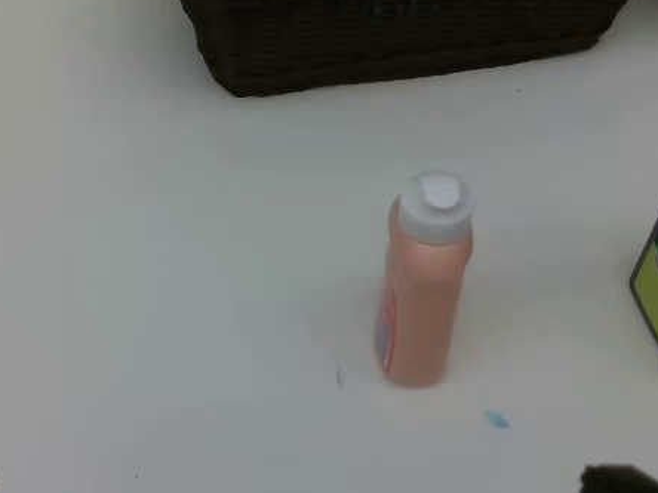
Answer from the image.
- Hey, how wide's the pink bottle at pixel 429,284 (cm)? Round it.
- 3 cm
- So how far away from us is the pink bottle at pixel 429,284 in this picture (cm)? Round it.
- 36 cm
